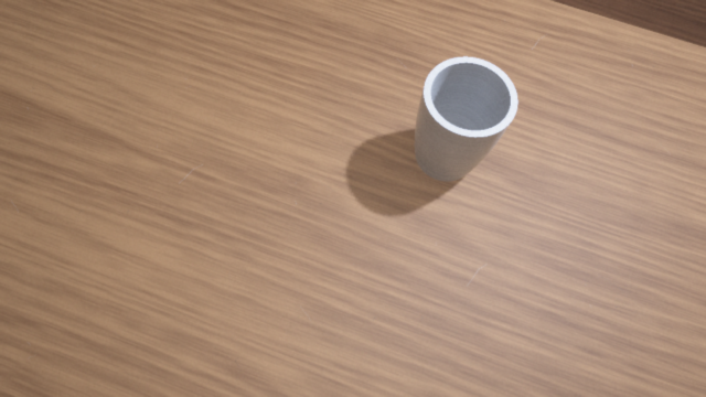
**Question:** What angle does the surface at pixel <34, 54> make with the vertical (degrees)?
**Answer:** about 90°

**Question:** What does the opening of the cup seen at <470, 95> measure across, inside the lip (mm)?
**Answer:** about 54 millimetres

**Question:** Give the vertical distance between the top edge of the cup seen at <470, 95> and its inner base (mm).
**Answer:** about 78 millimetres

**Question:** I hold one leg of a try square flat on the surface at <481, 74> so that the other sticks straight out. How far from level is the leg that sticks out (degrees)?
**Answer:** about 0°

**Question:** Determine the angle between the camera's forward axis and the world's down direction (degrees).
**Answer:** about 24°

